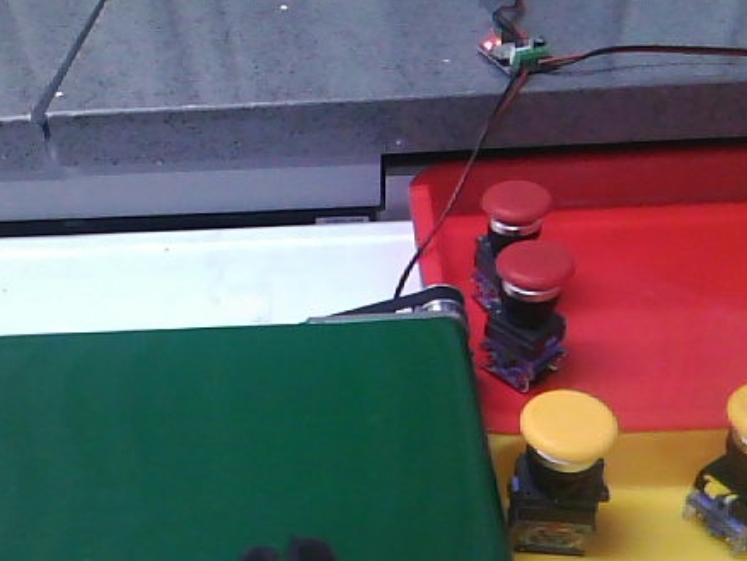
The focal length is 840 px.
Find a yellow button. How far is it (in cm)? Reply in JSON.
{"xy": [567, 425], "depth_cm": 34.0}
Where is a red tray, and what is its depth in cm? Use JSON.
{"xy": [696, 297], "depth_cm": 50.2}
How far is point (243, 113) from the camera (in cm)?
53.5
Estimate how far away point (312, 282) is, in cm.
55.2
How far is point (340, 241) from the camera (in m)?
0.584
